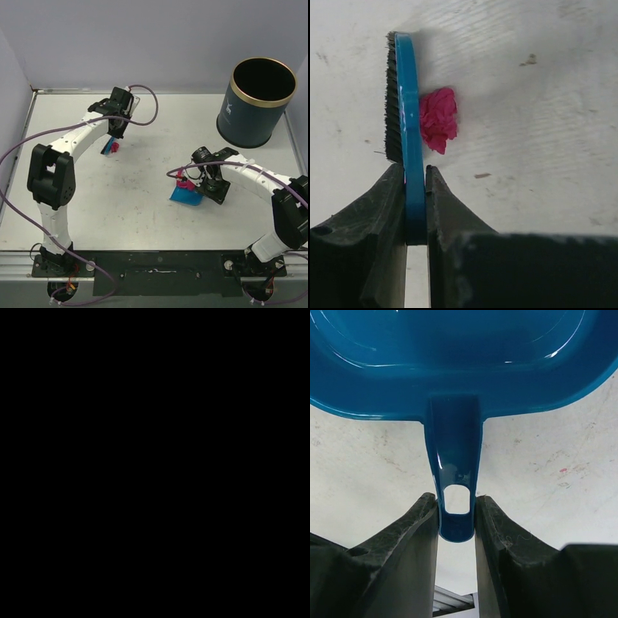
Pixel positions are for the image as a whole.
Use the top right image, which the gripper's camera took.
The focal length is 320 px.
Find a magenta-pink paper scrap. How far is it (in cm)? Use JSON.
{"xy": [439, 119], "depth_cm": 23.2}
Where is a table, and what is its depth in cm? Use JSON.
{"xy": [596, 65], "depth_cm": 20.0}
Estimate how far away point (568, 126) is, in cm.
21.8
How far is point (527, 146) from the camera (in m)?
0.231
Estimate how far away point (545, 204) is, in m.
0.242
